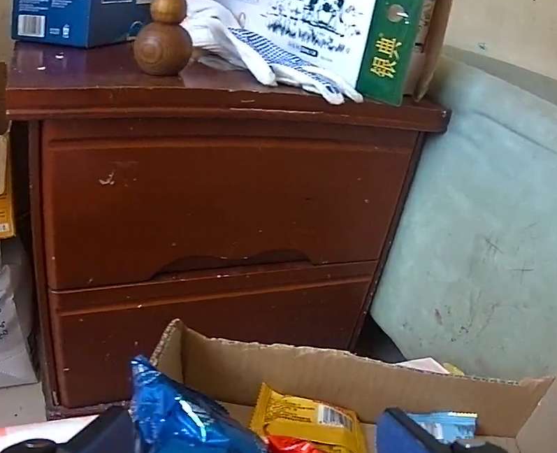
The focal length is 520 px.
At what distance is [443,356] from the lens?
0.618 metres

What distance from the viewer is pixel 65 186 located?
459 millimetres

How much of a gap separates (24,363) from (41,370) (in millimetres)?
46

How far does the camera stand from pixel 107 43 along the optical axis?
0.582 meters

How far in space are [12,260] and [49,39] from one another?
0.289 m

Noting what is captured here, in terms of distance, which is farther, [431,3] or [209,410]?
[431,3]

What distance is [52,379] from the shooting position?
1.867 ft

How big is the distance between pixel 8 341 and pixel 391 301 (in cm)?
54.3

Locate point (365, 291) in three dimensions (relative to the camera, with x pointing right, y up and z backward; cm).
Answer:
(12.3, -9.0, -72.3)

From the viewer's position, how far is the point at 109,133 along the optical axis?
1.485ft

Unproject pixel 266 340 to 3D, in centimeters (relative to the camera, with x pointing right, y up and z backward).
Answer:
(-1.5, -15.0, -67.5)

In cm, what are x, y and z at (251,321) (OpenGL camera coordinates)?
(-3.4, -11.9, -64.5)

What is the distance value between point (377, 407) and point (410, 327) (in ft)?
1.127

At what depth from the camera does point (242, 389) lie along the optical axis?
347mm

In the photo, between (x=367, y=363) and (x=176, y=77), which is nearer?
(x=367, y=363)

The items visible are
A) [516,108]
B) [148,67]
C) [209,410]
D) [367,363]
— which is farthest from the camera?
[516,108]

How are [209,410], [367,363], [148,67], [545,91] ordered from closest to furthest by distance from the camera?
[209,410] → [367,363] → [148,67] → [545,91]

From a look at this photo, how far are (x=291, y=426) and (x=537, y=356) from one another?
1.037ft

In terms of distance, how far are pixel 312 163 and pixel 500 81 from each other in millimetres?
242

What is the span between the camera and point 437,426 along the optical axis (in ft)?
1.100

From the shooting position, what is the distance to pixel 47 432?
0.303 metres

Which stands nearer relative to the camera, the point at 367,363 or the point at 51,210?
the point at 367,363

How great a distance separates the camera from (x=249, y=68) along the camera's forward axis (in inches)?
19.96
